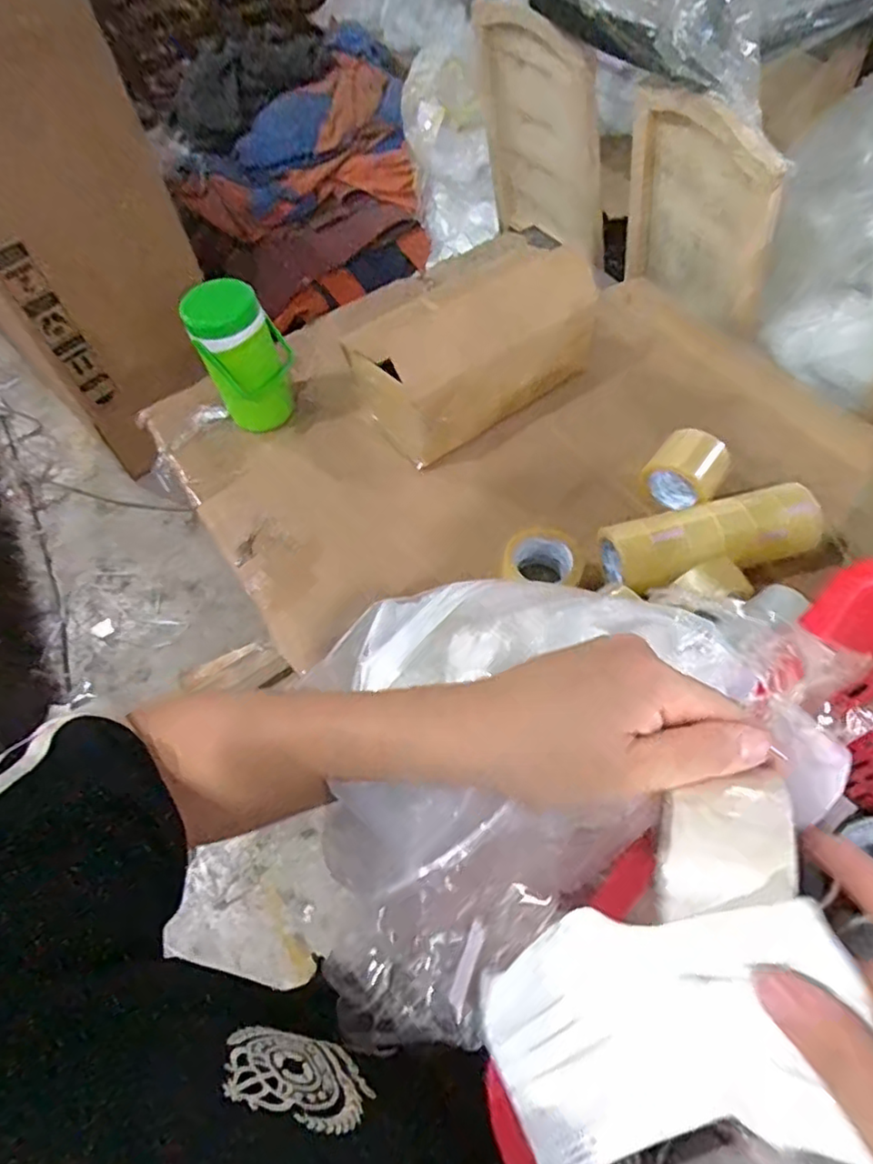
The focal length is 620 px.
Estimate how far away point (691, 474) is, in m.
0.908
